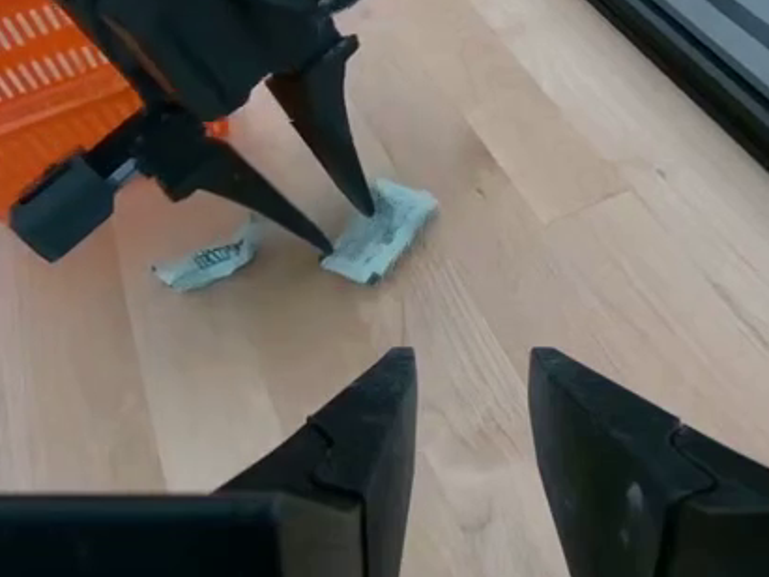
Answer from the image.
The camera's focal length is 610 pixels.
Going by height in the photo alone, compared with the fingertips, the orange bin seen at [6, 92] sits higher.
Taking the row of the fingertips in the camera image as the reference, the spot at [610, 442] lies below it.
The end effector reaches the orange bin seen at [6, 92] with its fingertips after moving 24.1cm to the left, 2.9cm up and 25.7cm forward.
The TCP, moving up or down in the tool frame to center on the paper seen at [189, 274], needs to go 4.2cm down.
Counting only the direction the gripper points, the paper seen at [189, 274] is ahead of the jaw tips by 15.6cm.
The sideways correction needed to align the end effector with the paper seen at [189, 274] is 11.0cm to the left.
